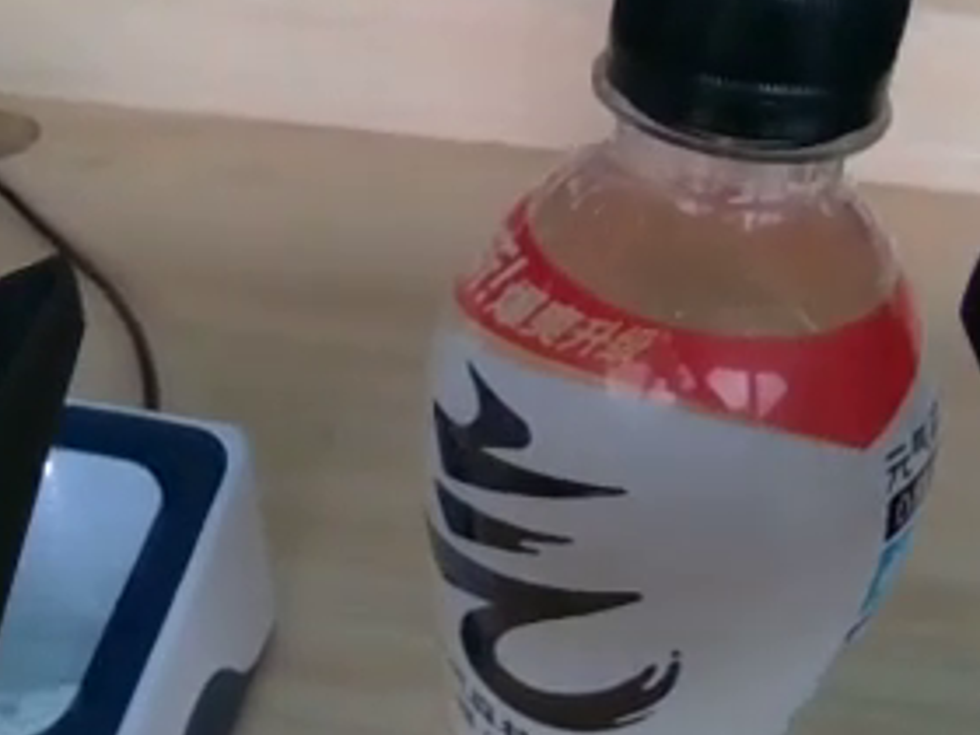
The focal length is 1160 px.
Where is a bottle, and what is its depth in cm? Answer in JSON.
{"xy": [680, 421], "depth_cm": 12.2}
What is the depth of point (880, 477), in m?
0.130
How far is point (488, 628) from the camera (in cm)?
15.0
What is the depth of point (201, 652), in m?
0.247
